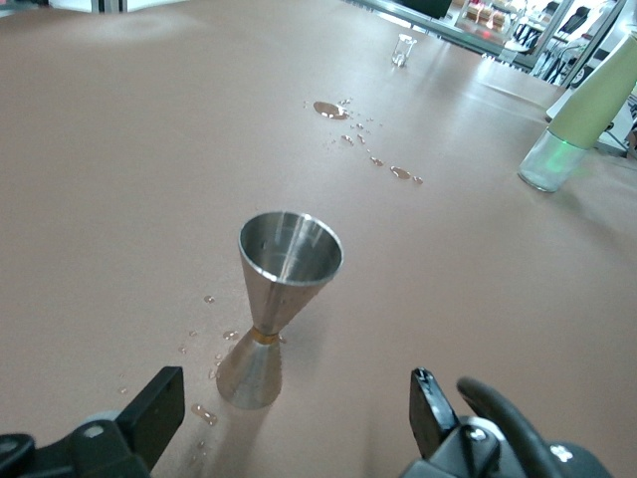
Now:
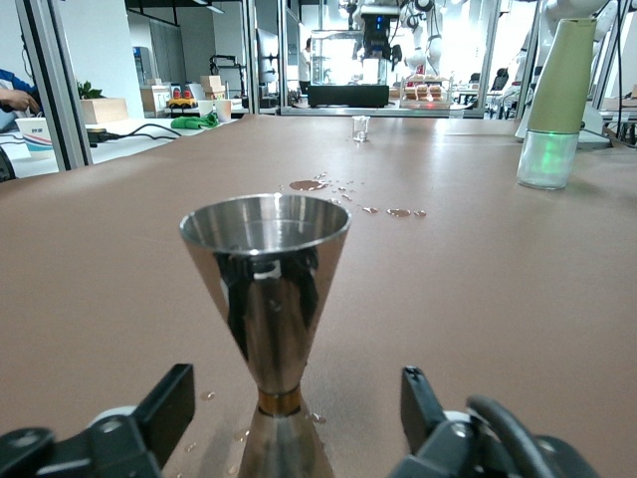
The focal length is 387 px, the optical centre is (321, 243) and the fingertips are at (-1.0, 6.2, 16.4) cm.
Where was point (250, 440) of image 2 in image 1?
[237, 348]
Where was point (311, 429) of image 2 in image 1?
[277, 354]
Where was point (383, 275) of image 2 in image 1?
[364, 235]
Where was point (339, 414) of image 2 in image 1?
[296, 340]
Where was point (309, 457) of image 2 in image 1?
[271, 368]
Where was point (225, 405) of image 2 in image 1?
[221, 309]
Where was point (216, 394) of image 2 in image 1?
[215, 299]
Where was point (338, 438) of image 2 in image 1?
[291, 356]
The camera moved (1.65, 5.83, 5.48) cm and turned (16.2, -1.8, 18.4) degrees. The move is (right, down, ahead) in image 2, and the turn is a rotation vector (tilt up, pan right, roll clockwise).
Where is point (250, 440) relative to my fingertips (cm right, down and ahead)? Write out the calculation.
Match in image 1: (237, 348)
Lens distortion: small
Corrected for the turn = (237, 348) rotated by (-16.2, 1.8, -18.4) degrees = (300, 500)
Shift in y = 500 - 440 = 60 px
Pixels from centre = 500 - 243 = 257 px
Depth = (focal length × move down - pixels from centre × move ahead) / shift = (387 × 5.83 - 257 × 5.48) / 60 = (2256.21 - 1408.36) / 60 = 847.85 / 60 = 14.1 cm
Right of the camera = (x - centre x) × depth / focal length = (250 - 321) × 14.1 / 387 = -2.6 cm
Down from the camera = (y - centre y) × depth / focal length = (440 - 243) × 14.1 / 387 = 7.2 cm
From the fingertips = (right, down, depth) - fingertips = (-2.6, 7.2, 14.1) - (-1.0, 6.2, 16.4) = (-1.6, 1.0, -2.3) cm
Between the fingers? yes
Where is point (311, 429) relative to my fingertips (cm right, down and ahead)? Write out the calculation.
Match in image 1: (277, 354)
Lens distortion: small
Corrected for the turn = (277, 354) rotated by (-16.2, 1.8, -18.4) degrees = (345, 492)
Shift in y = 492 - 429 = 63 px
Pixels from centre = 492 - 243 = 249 px
Depth = (focal length × move down - pixels from centre × move ahead) / shift = (387 × 5.83 - 249 × 5.48) / 63 = (2256.21 - 1364.52) / 63 = 891.69 / 63 = 14.2 cm
Right of the camera = (x - centre x) × depth / focal length = (311 - 321) × 14.2 / 387 = -0.4 cm
Down from the camera = (y - centre y) × depth / focal length = (429 - 243) × 14.2 / 387 = 6.8 cm
From the fingertips = (right, down, depth) - fingertips = (-0.4, 6.8, 14.2) - (-1.0, 6.2, 16.4) = (0.6, 0.6, -2.2) cm
Between the fingers? yes
